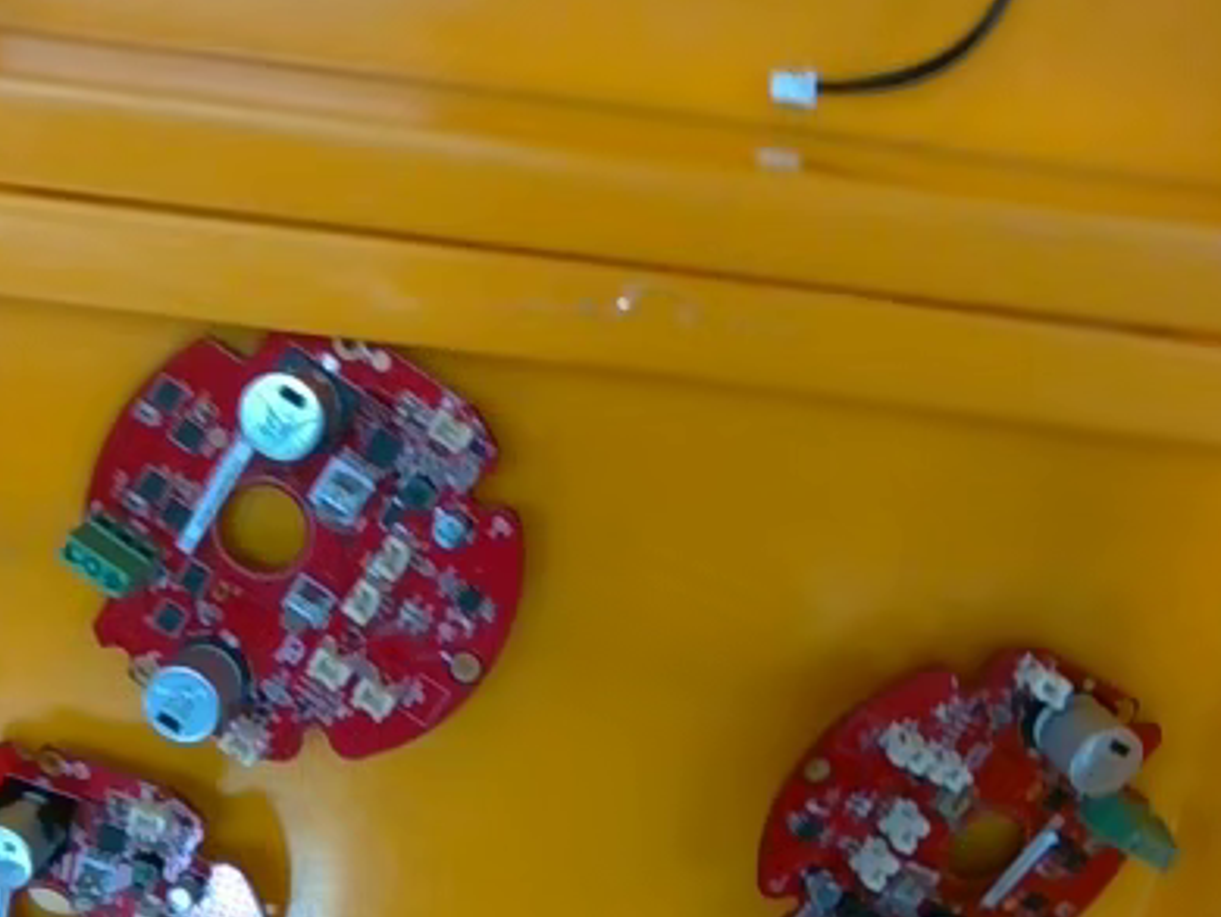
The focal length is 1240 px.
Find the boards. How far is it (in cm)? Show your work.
Pixel: (295, 539)
Edges: (67, 559), (520, 536)
Size in the image = √((520 - 67)² + (559 - 536)²) = 454 px
True size ≈ 9.1 cm
Distance = focal length × true size / size in the image = 1240 × 9.1 / 454 = 24.9 cm
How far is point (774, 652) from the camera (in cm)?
26.8
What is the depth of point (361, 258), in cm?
17.8
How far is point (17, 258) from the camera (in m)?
0.178
